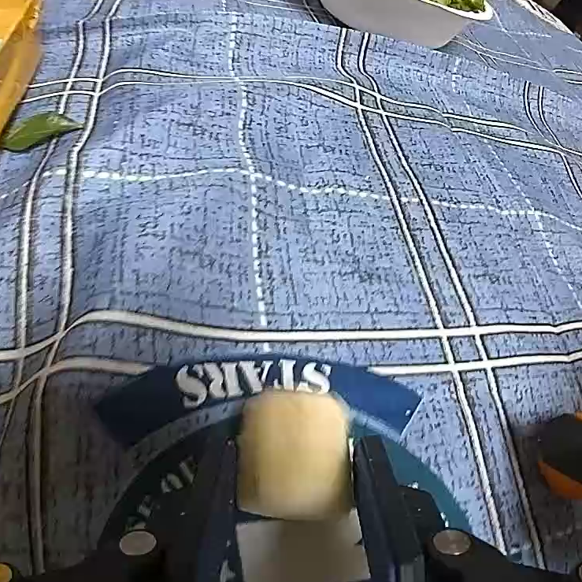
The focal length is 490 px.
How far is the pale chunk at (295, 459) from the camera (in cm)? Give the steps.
Physical size: about 3.2 cm
Edges: (295, 391), (295, 519)
Size in the image = 519 - 391 = 128 px
Distance from the camera = focal length * physical size / size in the image = 490 * 3.2 / 128 = 12.2 cm
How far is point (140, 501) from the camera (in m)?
0.118
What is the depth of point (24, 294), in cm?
13.8
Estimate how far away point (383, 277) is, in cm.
18.5
